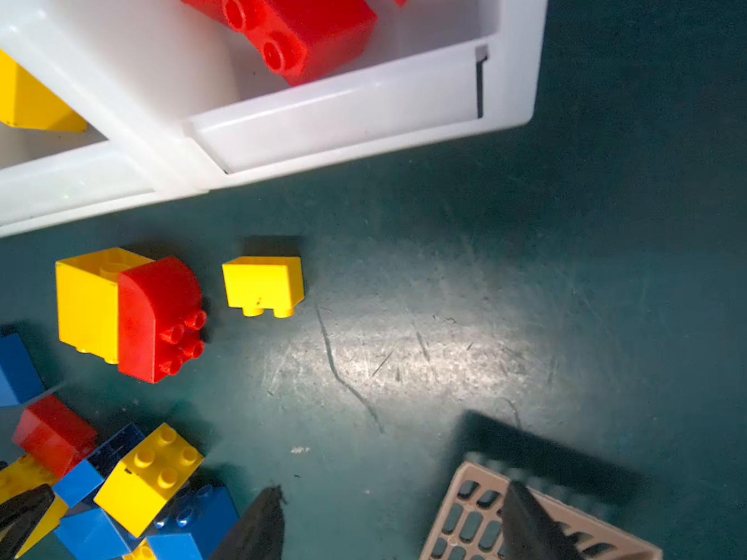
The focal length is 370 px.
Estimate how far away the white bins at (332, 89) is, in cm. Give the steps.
True span ≈ 13.6 cm
Opposite edges: (51, 89), (535, 89)
Span in pixels = 535 - 51 = 484 px
Depth = focal length × true span / span in pixels = 370 × 13.6 / 484 = 10.4 cm
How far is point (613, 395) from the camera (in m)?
0.17
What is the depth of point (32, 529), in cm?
21.2
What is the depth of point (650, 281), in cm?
15.0
